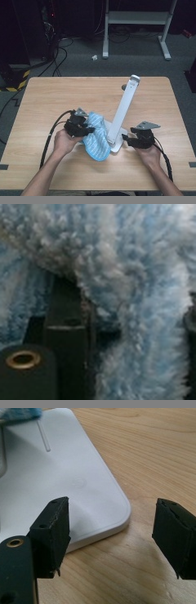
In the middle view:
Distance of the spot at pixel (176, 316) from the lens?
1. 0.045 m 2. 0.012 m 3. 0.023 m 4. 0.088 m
4
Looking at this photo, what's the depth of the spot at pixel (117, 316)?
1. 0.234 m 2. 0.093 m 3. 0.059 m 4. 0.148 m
2
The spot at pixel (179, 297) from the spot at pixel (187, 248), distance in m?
0.011 m
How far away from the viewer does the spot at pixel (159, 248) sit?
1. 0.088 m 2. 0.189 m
1
